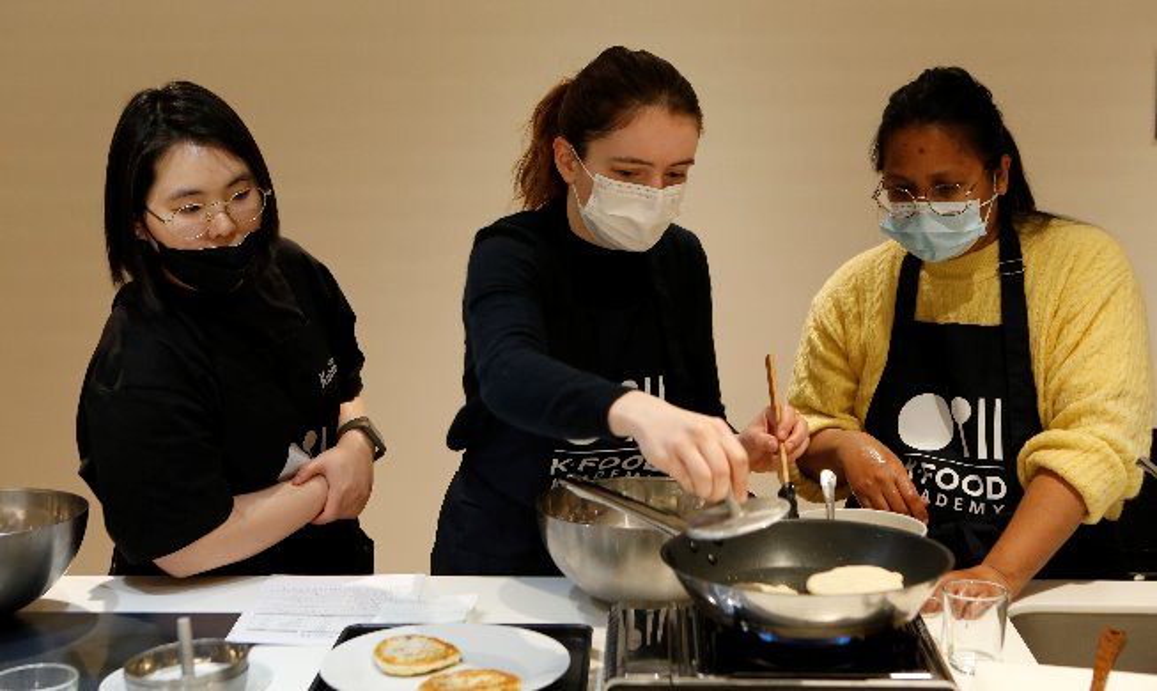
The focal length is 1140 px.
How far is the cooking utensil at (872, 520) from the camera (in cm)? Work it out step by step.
Edges: (800, 509), (926, 526)
Real span ≈ 18.3 cm
Span in pixels = √((926 - 800)² + (526 - 509)²) = 127 px
Depth = focal length × real span / span in pixels = 1140 × 18.3 / 127 = 164.3 cm
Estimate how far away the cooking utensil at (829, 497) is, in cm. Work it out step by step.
Edges: (828, 469), (828, 519)
Real span ≈ 7.1 cm
Span in pixels = 519 - 469 = 50 px
Depth = focal length × real span / span in pixels = 1140 × 7.1 / 50 = 161.9 cm
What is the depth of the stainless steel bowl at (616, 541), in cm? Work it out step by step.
Edges: (540, 501), (692, 501)
Real span ≈ 20.1 cm
Span in pixels = 692 - 540 = 152 px
Depth = focal length × real span / span in pixels = 1140 × 20.1 / 152 = 150.8 cm
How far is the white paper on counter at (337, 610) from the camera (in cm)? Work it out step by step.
Edges: (242, 612), (473, 609)
Real span ≈ 33.9 cm
Span in pixels = √((473 - 242)² + (612 - 609)²) = 231 px
Depth = focal length × real span / span in pixels = 1140 × 33.9 / 231 = 167.3 cm
